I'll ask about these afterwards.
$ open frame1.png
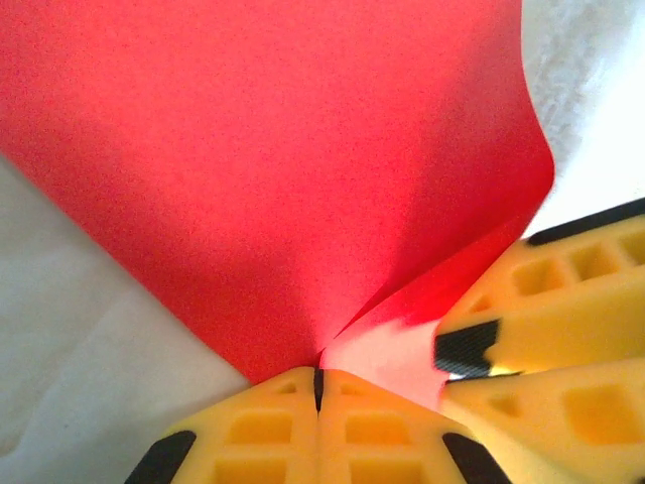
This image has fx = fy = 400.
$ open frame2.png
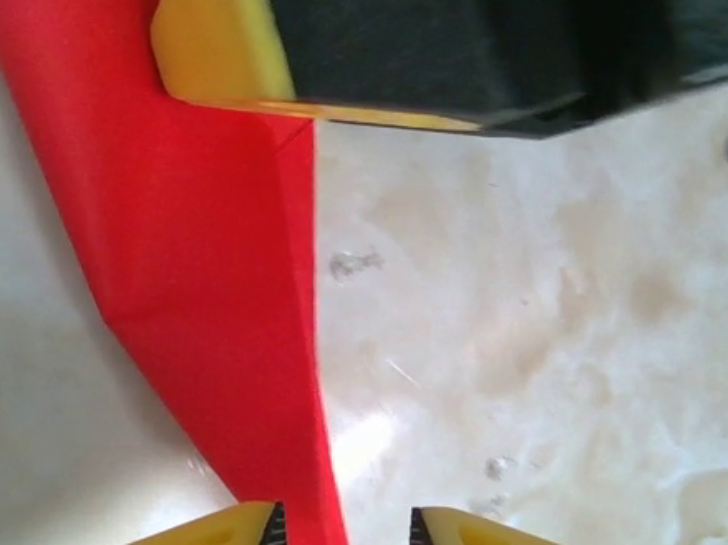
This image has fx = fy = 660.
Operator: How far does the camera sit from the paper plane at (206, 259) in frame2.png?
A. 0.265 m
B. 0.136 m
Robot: B.
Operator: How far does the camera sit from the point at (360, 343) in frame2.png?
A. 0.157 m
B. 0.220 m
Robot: A.
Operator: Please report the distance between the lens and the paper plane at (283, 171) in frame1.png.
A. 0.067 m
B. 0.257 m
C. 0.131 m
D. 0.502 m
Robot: A.
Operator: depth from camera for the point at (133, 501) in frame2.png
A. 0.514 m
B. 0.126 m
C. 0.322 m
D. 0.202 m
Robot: B.
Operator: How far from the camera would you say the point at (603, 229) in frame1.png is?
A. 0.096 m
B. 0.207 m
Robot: A.
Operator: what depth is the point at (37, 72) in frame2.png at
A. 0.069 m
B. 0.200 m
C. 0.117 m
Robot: C.
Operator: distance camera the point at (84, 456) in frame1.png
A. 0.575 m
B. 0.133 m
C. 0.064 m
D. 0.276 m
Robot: C.
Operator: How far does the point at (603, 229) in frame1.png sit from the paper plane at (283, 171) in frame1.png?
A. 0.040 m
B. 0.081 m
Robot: B.
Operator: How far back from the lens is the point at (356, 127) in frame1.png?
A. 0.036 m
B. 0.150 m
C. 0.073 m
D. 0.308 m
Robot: C.
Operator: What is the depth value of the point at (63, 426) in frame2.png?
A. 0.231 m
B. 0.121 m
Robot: B.
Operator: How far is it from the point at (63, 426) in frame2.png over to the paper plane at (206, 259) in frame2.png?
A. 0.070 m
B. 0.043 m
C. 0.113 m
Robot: B.
